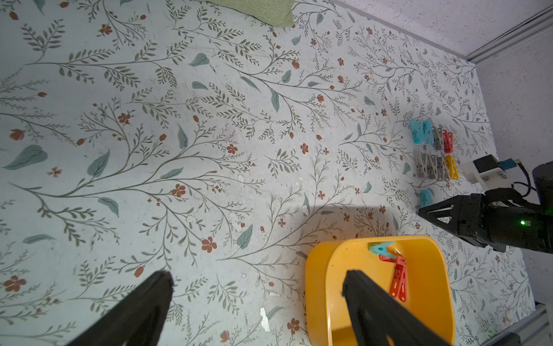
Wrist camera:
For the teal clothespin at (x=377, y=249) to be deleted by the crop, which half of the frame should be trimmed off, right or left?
right
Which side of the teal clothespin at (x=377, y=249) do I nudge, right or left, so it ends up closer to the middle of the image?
right
